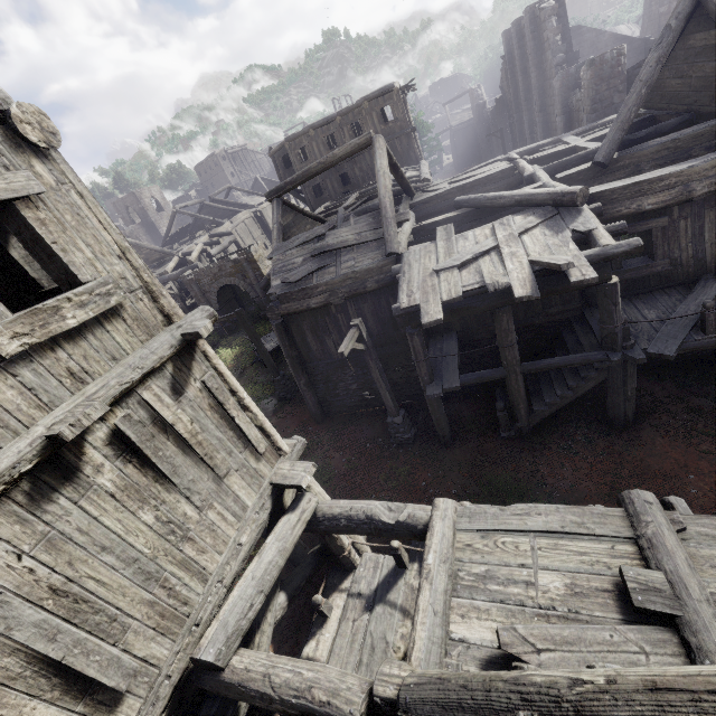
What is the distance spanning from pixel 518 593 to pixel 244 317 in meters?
14.0

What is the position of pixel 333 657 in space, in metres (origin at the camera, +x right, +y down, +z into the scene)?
(-0.41, 5.15, 6.16)

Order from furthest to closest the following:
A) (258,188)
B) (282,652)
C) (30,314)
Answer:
(258,188)
(282,652)
(30,314)

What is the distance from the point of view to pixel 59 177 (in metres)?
3.85

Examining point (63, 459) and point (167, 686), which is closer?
point (63, 459)

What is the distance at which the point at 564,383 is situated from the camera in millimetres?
9734

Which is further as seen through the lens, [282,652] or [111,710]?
[282,652]

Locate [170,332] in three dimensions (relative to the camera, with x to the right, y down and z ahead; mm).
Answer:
(-2417, -325, 4617)

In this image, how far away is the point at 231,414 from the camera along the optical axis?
5309 mm

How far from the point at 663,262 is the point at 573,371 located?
364 centimetres

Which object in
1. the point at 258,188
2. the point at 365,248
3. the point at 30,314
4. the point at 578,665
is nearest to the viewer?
the point at 578,665

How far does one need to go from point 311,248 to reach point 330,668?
11.1 meters

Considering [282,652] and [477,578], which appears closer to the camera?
[477,578]

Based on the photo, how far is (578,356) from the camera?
29.4ft

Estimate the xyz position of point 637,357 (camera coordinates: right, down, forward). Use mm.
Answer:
(6432, -13, 8250)

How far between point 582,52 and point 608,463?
118 feet

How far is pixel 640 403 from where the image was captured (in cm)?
1017

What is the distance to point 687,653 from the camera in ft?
9.43

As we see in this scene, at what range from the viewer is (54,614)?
321 cm

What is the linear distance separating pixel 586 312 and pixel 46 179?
11656 millimetres

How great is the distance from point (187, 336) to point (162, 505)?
2.08 metres

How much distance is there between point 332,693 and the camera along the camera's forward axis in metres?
3.28

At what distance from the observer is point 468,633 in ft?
11.5
